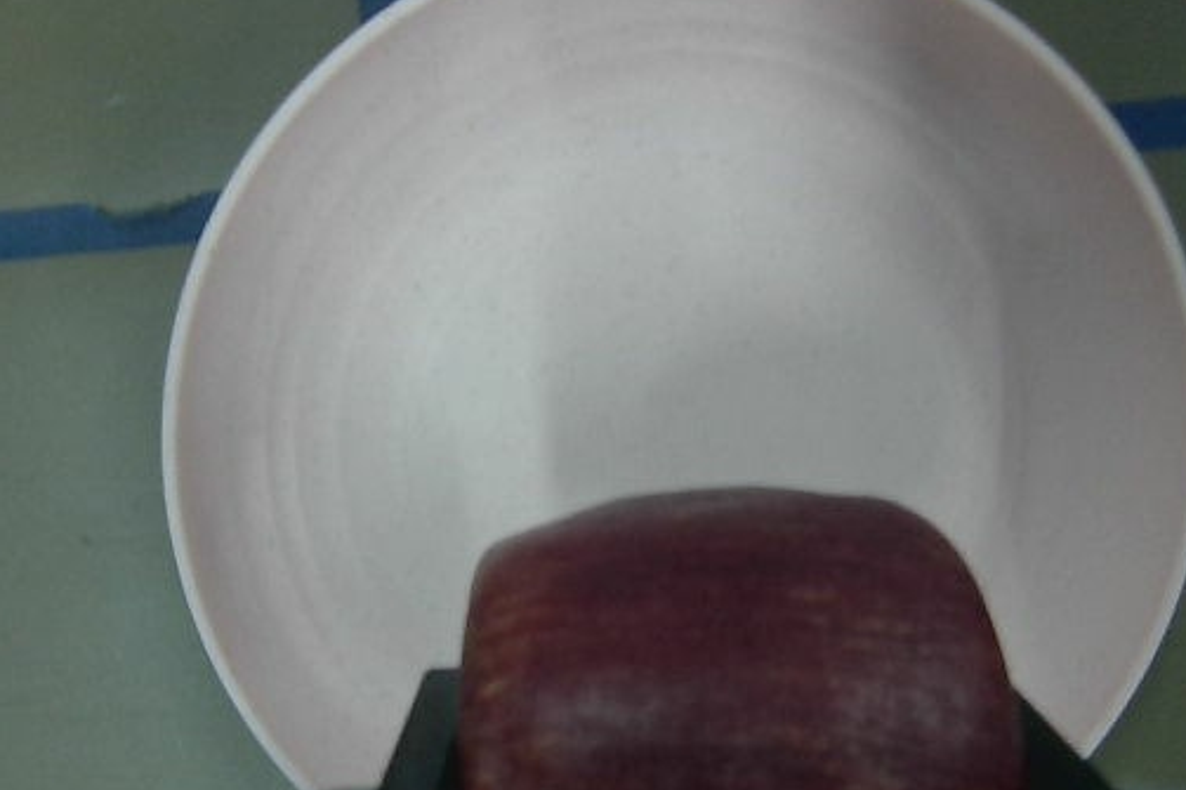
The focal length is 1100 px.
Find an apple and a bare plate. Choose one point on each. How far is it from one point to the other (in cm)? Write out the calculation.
Apple: at (746, 753), depth ≈ 11.8 cm
Bare plate: at (687, 246), depth ≈ 21.8 cm
Difference across the image ≈ 7.3 cm
Depth difference = 21.8 − 11.8 = 10.0 cm
Total distance = √(difference across the image² + depth difference²) = √(7.3² + 10.0²) = 12.4 cm
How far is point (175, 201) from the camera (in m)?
0.218
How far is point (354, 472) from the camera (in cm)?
22.4
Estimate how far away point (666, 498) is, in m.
0.149
